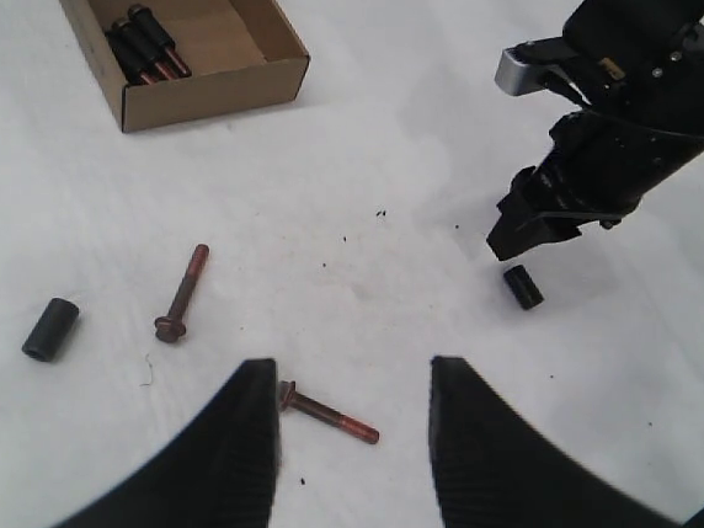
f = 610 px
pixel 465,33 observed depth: 661mm.
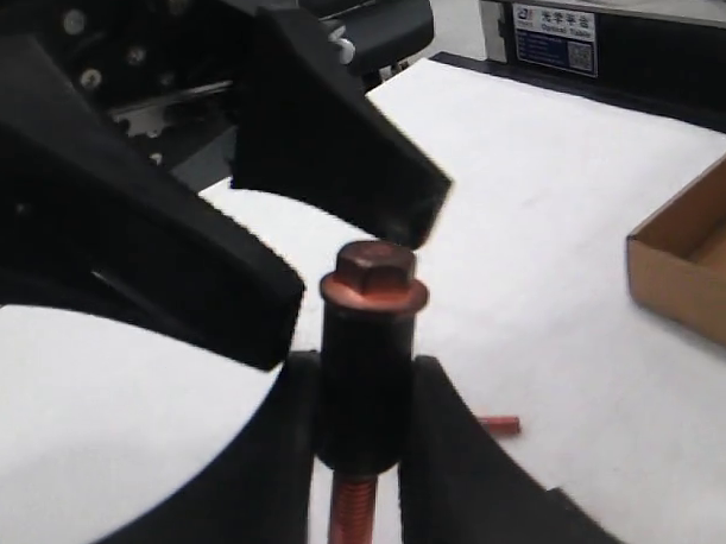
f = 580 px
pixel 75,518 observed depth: 380mm.
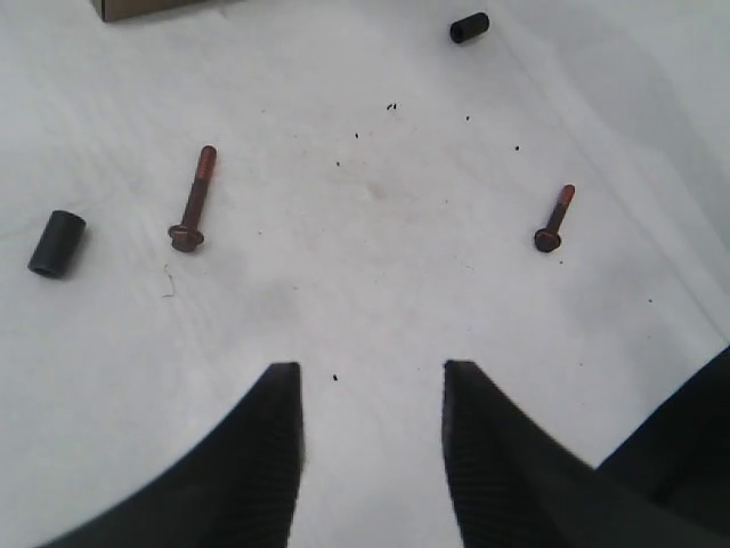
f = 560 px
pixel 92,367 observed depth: 304mm.
